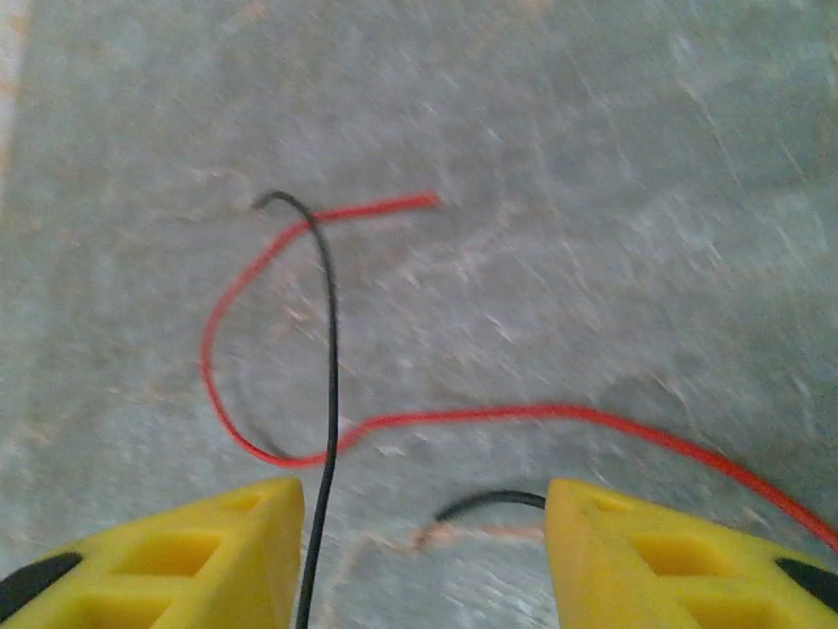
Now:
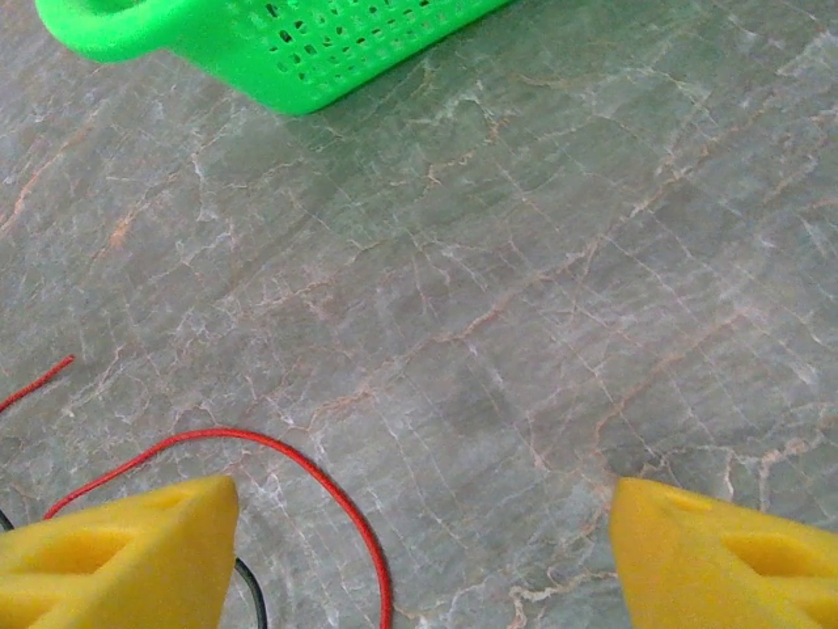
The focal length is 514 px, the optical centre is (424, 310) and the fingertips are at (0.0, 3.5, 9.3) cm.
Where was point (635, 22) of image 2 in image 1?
out of view
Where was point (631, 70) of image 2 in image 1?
out of view
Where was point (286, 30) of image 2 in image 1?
out of view
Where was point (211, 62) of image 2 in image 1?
out of view
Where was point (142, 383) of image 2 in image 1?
[547, 287]
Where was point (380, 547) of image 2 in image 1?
out of view
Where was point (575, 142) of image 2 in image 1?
out of view
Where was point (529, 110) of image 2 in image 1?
out of view
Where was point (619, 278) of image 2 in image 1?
out of view
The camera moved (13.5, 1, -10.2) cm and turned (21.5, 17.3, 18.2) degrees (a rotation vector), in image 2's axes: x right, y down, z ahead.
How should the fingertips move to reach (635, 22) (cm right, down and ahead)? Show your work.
Same point in image 1: out of view, so can't triangulate
Depth by eye ~ 19.9 cm
Right of the camera ~ 8.3 cm
Down from the camera ~ -11.3 cm
Offset = (right, down, depth) - fingertips = (8.3, -11.3, 19.9) - (0.0, 3.5, 9.3) = (8.3, -14.8, 10.6) cm
Between the fingers? no
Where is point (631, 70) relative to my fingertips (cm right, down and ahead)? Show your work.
Same point in image 1: out of view, so can't triangulate
Depth by eye ~ 19.5 cm
Right of the camera ~ 8.0 cm
Down from the camera ~ -9.2 cm
Offset = (right, down, depth) - fingertips = (8.0, -9.2, 19.5) - (0.0, 3.5, 9.3) = (8.0, -12.7, 10.2) cm
Between the fingers? no
